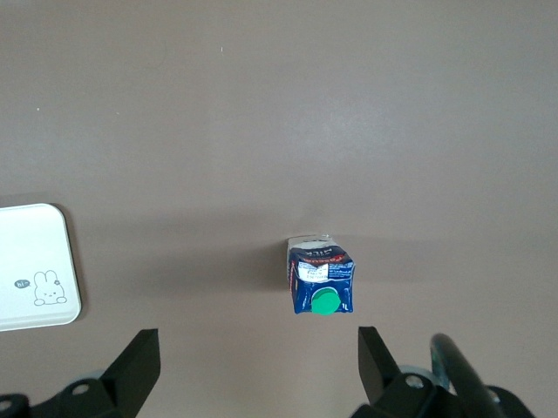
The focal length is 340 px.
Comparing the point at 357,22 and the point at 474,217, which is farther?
the point at 474,217

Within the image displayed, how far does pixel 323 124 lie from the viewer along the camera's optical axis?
56.5cm

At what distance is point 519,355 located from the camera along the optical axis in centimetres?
61.5

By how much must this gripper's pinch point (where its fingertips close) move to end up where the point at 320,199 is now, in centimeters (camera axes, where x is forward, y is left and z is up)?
(41.8, -7.8, 7.8)

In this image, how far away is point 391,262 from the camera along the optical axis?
1.951ft

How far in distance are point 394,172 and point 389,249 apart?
134mm

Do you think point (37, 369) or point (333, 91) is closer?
point (333, 91)

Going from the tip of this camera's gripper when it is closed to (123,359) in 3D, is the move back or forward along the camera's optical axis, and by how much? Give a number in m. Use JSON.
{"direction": "back", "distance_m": 0.043}

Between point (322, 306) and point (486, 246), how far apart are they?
0.37m

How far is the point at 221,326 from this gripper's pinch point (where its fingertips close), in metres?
0.49

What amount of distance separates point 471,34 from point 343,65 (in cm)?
21.3

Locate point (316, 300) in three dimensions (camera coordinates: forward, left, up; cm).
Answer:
(38.9, -4.1, -10.4)

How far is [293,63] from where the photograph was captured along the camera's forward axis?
55.2 cm

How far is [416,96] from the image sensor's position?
0.56m

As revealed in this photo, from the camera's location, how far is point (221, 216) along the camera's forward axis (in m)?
0.59

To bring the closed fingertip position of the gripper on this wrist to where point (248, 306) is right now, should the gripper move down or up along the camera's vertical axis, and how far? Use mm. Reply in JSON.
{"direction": "down", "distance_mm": 113}

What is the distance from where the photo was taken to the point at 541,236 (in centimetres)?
58.5

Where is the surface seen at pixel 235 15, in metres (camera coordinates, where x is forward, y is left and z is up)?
(0.543, 0.073, 0.317)

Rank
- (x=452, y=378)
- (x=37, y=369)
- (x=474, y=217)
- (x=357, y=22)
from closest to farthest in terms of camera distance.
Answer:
(x=452, y=378) → (x=357, y=22) → (x=474, y=217) → (x=37, y=369)

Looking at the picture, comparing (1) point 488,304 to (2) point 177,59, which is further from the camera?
(1) point 488,304

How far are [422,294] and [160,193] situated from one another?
49.6 cm

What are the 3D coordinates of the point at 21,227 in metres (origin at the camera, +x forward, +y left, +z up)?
(0.587, 0.457, -0.031)

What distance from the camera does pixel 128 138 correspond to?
57.2 centimetres

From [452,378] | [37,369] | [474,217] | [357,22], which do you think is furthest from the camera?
[37,369]

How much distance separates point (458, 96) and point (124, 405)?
61.7 cm

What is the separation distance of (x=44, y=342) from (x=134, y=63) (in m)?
0.53

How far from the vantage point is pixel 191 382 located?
0.63 m
